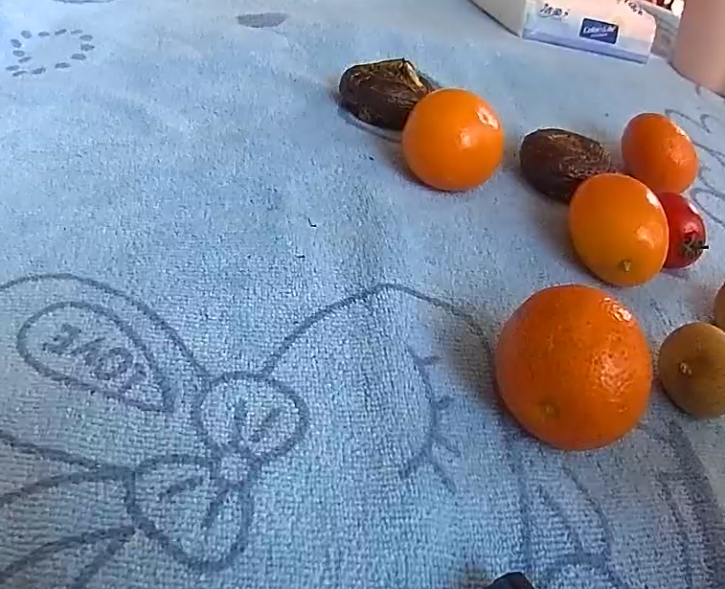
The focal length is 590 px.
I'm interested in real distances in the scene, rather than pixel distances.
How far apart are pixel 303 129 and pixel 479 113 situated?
71 mm

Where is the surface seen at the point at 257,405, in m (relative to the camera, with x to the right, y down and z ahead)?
(-0.025, 0.026, 0.134)

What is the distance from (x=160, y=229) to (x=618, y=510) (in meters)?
0.154

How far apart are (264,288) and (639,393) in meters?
0.103

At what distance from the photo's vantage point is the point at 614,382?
12.6 cm

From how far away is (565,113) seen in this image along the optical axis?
0.959ft

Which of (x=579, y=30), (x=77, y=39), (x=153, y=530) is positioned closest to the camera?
(x=153, y=530)

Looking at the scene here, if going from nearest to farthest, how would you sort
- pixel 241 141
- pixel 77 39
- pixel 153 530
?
pixel 153 530, pixel 241 141, pixel 77 39

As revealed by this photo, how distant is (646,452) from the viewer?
0.143 metres

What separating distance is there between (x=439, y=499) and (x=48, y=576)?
0.084 meters

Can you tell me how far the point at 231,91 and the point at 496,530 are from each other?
0.704 feet

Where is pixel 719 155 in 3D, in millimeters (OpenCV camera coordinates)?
(221, -95, 308)

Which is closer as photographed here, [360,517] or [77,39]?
[360,517]

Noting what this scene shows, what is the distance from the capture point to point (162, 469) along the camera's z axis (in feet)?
0.380

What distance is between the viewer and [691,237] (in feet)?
0.656

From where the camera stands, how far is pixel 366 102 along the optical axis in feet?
0.789

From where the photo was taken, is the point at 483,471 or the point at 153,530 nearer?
the point at 153,530

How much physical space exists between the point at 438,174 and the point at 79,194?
0.125 m

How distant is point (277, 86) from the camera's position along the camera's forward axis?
0.261 metres

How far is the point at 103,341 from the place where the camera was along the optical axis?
0.141 metres

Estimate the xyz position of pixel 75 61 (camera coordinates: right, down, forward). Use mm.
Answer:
(-138, -128, 263)

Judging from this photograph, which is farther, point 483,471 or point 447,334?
point 447,334

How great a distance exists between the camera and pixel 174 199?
0.623ft
